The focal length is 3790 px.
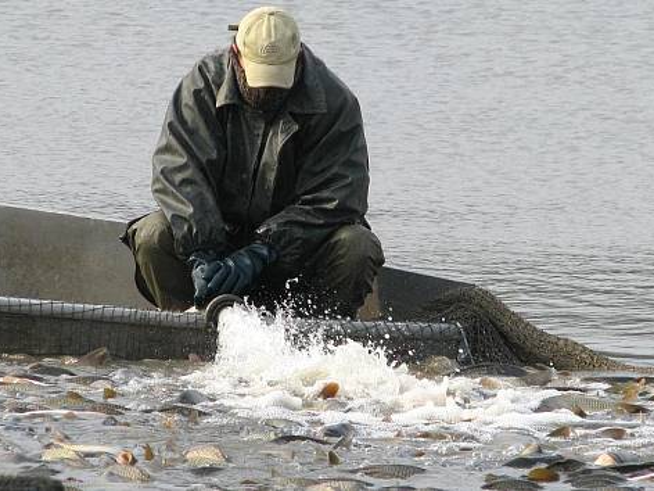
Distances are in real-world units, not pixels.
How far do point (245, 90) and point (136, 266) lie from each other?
136 centimetres

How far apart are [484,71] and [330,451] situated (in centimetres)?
2854

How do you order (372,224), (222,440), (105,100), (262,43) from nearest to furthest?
(222,440) → (262,43) → (372,224) → (105,100)

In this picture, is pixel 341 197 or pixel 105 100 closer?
pixel 341 197

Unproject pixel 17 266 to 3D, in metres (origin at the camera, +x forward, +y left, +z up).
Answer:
(18.97, 1.55, -0.11)

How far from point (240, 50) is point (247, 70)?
155mm

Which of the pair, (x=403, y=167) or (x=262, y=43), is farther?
(x=403, y=167)

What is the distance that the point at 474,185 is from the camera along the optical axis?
95.6ft

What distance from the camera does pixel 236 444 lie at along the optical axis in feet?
42.2

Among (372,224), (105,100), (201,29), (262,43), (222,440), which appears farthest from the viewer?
(201,29)

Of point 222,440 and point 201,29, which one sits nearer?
point 222,440

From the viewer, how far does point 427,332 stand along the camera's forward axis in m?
15.5

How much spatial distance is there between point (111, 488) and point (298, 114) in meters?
4.72

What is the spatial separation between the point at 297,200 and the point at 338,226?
217 mm

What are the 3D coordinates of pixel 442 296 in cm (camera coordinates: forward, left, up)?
(1677, -51, -22)

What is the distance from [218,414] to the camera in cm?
1382

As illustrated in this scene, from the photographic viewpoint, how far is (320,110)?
15938mm

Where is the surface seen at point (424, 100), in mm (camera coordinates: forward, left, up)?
(37040, -955, 1415)

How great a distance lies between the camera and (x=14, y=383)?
14554 mm

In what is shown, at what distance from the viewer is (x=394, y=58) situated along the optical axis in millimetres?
41726

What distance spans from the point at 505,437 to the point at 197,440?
3.52ft

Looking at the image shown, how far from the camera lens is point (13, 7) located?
168 ft

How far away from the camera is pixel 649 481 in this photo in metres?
11.9
